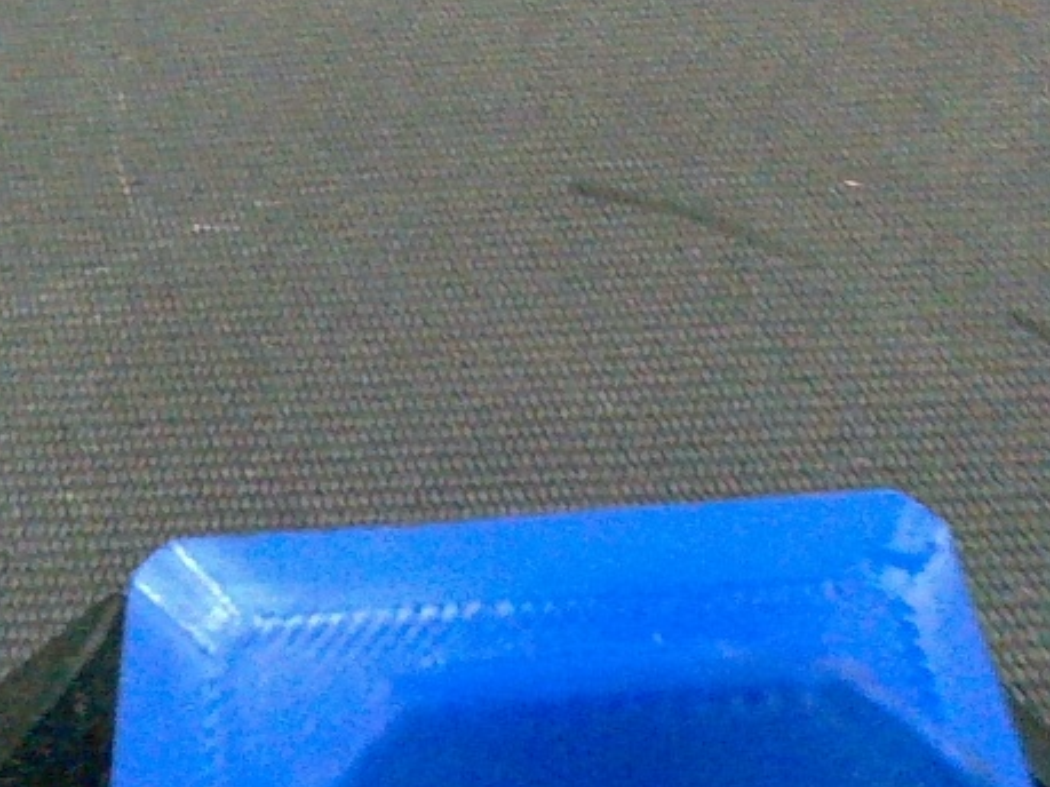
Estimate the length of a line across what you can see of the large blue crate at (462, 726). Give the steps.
True size ≈ 5.7 cm
Edges: (117, 726), (1012, 726)
Apparent size = 1012 - 117 = 895 px
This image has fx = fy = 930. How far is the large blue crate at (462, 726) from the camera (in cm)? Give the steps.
Depth = focal length * true size / apparent size = 930 * 5.7 / 895 = 5.9 cm
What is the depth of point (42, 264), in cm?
15.1
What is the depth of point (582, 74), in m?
0.171
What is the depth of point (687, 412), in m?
0.133
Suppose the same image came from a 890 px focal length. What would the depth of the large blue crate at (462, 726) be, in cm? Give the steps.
Depth = focal length * true size / apparent size = 890 * 5.7 / 895 = 5.7 cm
